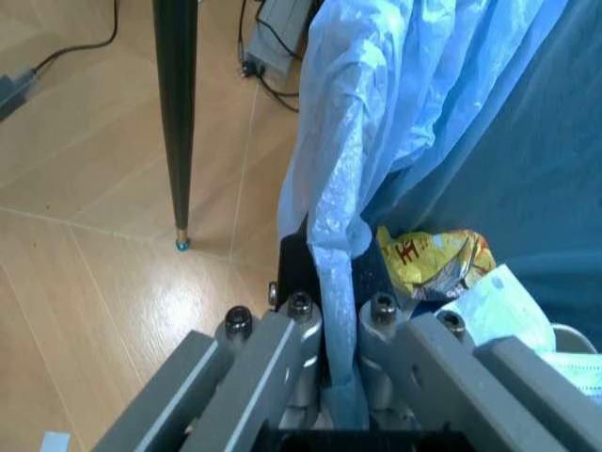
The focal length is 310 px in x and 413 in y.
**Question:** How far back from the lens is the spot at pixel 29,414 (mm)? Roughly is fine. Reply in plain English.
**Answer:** 633 millimeters, roughly.

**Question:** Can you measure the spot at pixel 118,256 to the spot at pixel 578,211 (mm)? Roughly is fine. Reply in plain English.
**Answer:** Best guess: 833 millimeters.

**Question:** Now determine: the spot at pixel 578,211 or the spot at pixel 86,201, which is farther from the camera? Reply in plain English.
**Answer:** The spot at pixel 86,201 lies farther out.

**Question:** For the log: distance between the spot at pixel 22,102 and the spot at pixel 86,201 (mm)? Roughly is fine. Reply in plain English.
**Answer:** I get 268 millimeters.

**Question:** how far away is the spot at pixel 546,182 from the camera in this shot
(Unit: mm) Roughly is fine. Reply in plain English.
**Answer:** Approximately 181 millimeters.

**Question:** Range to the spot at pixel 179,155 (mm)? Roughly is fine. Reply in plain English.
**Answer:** About 485 millimeters.

